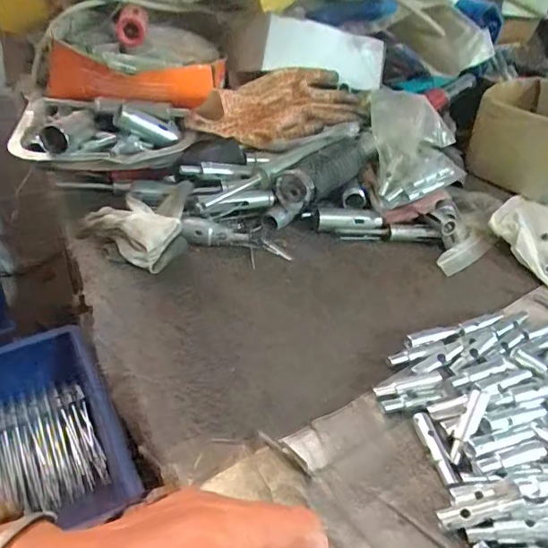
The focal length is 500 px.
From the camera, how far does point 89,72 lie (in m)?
0.52

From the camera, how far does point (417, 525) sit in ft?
0.96

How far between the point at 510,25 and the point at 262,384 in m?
0.92

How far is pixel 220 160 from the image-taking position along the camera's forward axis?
52.5cm

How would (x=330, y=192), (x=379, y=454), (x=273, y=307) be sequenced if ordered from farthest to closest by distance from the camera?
1. (x=330, y=192)
2. (x=273, y=307)
3. (x=379, y=454)

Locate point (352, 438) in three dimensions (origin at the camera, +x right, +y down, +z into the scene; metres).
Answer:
(0.053, 0.111, 0.337)

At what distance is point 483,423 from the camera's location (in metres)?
0.33

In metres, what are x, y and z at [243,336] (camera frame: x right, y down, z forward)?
(-0.025, 0.050, 0.399)

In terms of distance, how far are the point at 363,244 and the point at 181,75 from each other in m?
0.26

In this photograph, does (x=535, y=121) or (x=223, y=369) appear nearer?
(x=223, y=369)

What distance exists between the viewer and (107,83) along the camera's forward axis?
0.52m

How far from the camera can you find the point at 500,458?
0.32 m

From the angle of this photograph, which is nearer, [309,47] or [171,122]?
[171,122]

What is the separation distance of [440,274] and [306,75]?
28.6 centimetres

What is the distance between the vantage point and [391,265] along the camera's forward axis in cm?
50.3

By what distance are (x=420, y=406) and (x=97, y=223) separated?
310 mm

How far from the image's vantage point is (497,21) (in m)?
0.65

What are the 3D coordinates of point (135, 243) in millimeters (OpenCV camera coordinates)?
(-119, -27, 431)

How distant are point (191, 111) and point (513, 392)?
406 mm

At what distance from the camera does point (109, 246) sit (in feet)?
1.47

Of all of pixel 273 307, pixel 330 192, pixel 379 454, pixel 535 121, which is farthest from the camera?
pixel 535 121

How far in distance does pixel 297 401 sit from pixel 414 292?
181mm

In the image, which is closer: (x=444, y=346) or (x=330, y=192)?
(x=444, y=346)
